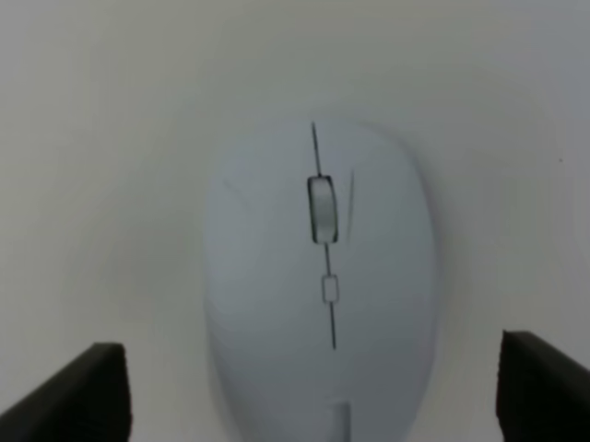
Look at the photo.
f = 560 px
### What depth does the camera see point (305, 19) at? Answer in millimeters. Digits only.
157

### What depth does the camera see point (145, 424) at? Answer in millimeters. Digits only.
176

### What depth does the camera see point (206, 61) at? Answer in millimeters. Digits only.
154

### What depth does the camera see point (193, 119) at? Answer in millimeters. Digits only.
158

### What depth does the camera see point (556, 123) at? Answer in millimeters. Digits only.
182

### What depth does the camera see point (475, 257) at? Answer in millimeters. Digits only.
186

